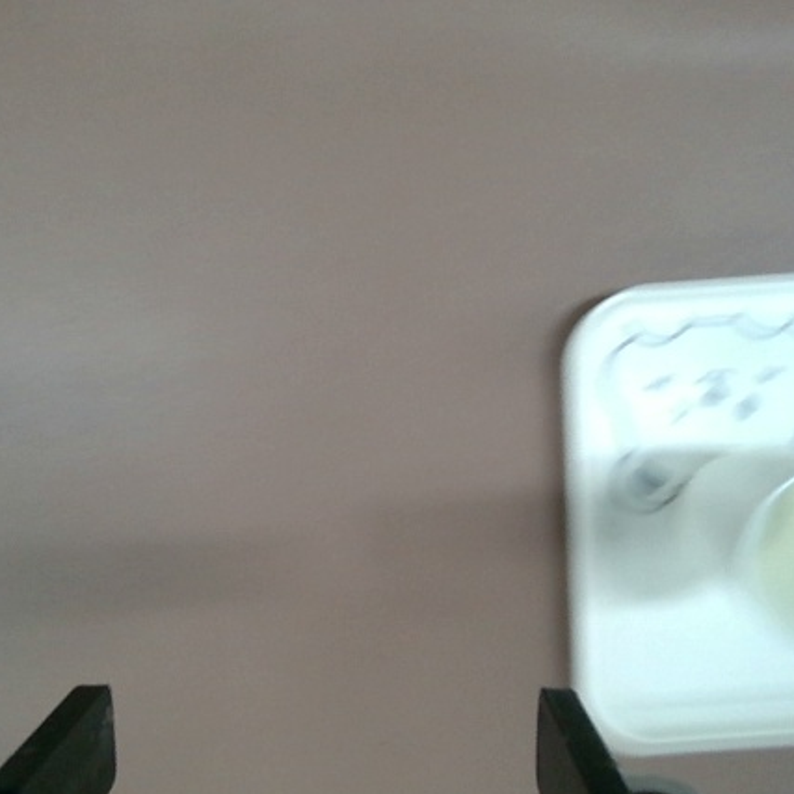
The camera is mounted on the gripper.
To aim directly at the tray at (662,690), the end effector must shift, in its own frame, down.
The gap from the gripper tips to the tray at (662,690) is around 0.249 meters.
